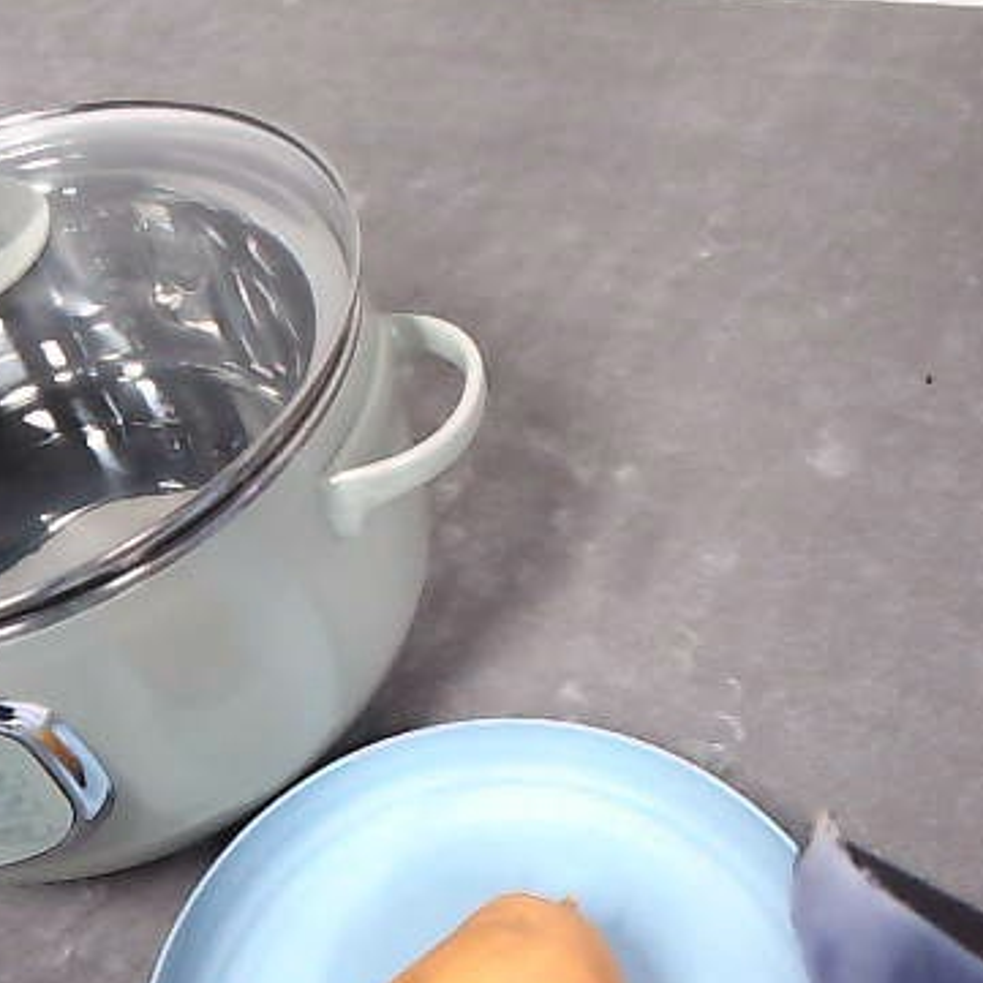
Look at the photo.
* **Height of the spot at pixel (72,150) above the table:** 14.7 centimeters.
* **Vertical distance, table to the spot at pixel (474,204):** 0.0 centimeters.
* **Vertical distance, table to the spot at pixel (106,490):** 2.8 centimeters.
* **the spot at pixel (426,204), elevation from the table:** 0.0 centimeters.
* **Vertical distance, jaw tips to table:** 23.3 centimeters.
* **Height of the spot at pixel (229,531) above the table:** 12.8 centimeters.
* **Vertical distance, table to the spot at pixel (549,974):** 5.6 centimeters.
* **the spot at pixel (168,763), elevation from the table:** 6.7 centimeters.
